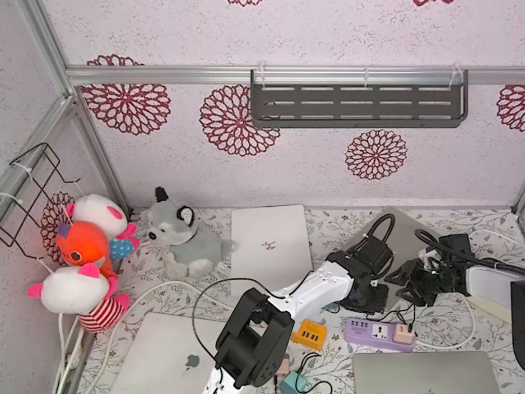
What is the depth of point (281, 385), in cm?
88.5
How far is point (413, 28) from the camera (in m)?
0.885
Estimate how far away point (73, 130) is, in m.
1.019
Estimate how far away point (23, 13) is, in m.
0.820
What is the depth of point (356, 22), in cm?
87.3
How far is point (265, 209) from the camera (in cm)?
125.0
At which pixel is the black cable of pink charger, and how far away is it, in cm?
(275, 381), 89.4 cm
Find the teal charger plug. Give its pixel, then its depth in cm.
(294, 385), 86.6 cm
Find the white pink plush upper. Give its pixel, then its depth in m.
(100, 211), 0.956 m
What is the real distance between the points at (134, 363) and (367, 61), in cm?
85.7
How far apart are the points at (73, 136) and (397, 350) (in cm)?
93.4
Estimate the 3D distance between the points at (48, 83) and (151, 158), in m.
0.287
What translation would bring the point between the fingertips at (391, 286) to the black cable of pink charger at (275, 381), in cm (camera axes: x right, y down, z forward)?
-27.6, 19.3, -13.7
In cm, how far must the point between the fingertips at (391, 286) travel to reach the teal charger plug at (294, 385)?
34.6
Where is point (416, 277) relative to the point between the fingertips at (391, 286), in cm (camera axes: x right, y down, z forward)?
3.5, -2.7, -9.7
